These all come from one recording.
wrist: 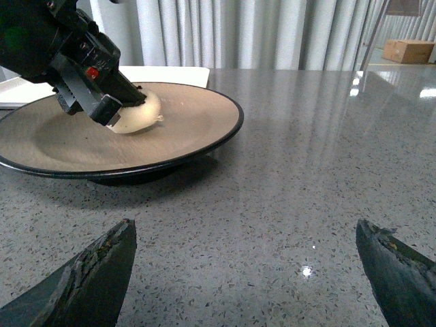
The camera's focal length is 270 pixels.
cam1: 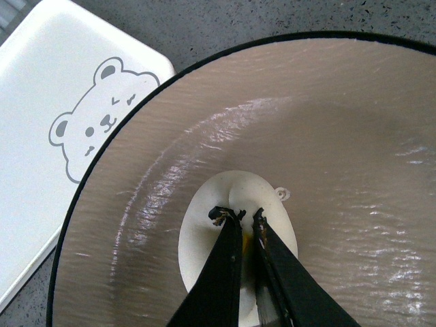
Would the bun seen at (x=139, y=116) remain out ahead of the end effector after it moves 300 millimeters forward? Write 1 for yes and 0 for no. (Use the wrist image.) 0
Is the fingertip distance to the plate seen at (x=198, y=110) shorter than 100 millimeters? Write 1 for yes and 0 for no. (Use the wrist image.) 0
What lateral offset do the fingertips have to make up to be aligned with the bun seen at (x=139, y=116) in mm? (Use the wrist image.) 88 left
